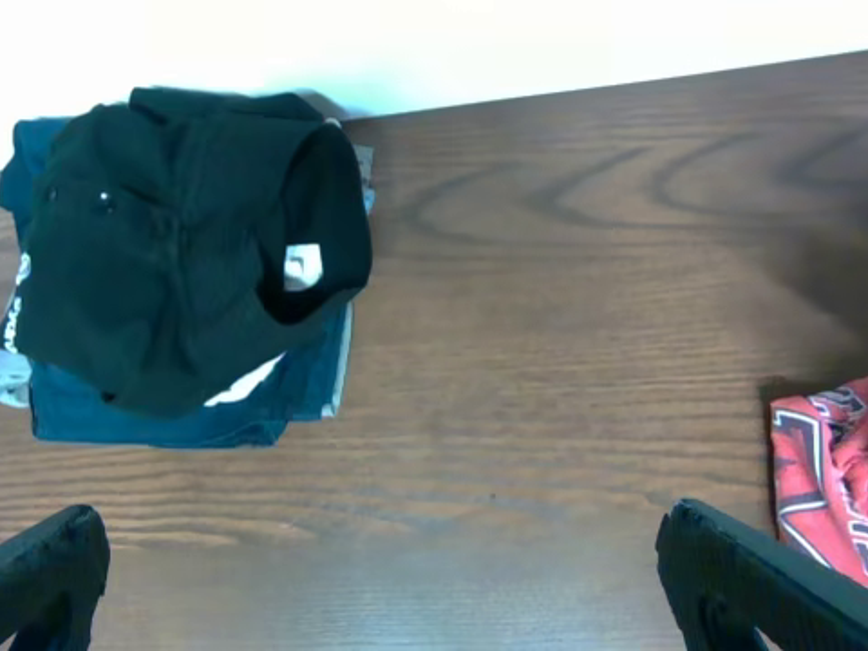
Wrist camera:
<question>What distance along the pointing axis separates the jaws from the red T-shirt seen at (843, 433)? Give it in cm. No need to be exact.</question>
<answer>24cm</answer>
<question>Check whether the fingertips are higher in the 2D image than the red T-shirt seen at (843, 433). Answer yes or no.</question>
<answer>no</answer>
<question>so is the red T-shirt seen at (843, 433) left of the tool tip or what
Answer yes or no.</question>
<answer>no</answer>
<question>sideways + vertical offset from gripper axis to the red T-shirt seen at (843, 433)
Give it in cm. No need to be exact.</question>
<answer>right: 30cm, then down: 16cm</answer>
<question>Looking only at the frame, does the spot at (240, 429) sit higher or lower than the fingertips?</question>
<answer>higher</answer>
